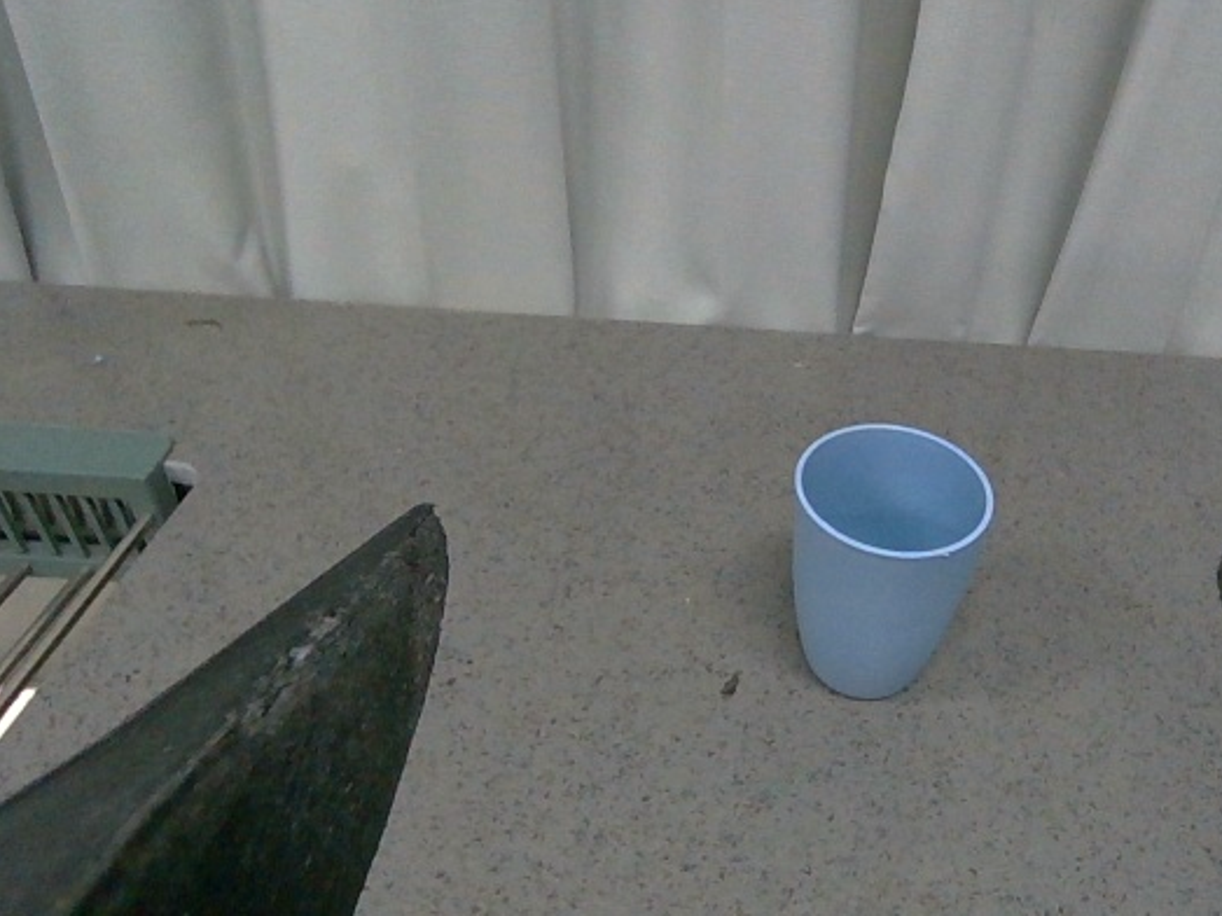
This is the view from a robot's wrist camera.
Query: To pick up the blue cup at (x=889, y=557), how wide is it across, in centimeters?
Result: Maybe 7.3 cm.
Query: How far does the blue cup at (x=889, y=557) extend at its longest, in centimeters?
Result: It's about 11.7 cm long.
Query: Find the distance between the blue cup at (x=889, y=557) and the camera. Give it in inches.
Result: 13.5 in from the camera.
